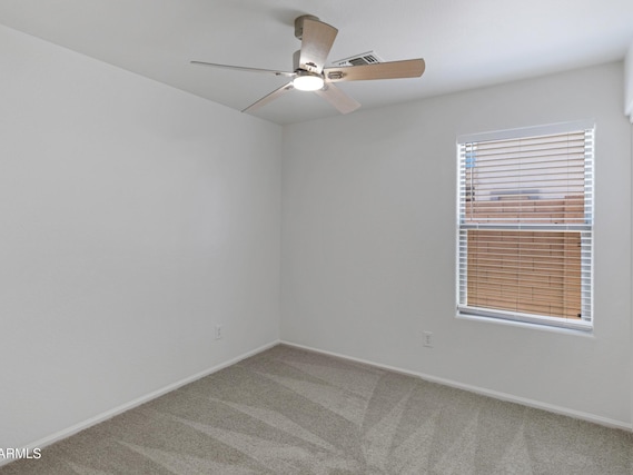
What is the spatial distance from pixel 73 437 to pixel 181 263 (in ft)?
4.58

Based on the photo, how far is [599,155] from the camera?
8.46 ft

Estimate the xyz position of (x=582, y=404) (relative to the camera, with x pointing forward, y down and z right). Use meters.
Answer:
(2.66, 1.20, 1.92)

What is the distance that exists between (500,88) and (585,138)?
2.39 ft

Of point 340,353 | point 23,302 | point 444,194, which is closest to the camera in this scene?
point 23,302

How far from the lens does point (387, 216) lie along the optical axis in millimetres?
3513

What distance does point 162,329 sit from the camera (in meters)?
3.05

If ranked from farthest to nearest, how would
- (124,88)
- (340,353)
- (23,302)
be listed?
(340,353)
(124,88)
(23,302)

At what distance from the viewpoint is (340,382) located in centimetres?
326

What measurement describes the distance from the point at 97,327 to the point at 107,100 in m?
1.60

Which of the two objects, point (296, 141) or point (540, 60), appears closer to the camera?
point (540, 60)

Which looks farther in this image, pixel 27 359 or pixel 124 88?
pixel 124 88

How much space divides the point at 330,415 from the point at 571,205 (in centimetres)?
236

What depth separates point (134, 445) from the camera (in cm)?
234

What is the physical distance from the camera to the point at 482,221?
311 cm

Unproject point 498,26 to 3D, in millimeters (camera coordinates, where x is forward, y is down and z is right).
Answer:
(2068, -1184, 1022)

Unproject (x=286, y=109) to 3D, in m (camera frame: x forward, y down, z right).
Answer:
(3.61, -1.25, -0.29)

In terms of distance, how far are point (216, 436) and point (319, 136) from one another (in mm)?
2903

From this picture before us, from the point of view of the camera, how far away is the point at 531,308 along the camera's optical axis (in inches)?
115

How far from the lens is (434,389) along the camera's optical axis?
3.11m

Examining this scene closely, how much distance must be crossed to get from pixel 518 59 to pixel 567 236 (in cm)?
133

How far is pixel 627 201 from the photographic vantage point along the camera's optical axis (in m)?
2.49

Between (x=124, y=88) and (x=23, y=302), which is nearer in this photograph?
(x=23, y=302)
